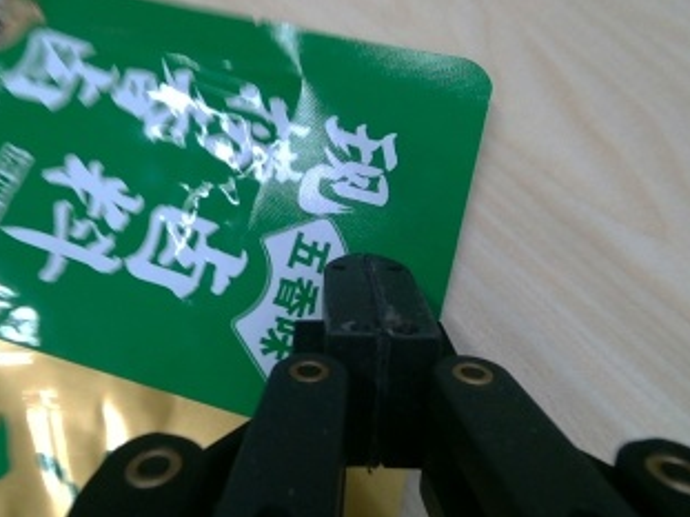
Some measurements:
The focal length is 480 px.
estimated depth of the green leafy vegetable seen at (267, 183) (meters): No green leafy vegetable in view.
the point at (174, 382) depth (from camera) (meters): 0.102
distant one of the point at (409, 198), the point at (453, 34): point at (453, 34)
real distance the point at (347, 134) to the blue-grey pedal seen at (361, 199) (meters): Not in the image.
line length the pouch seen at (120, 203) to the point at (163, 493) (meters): 0.080
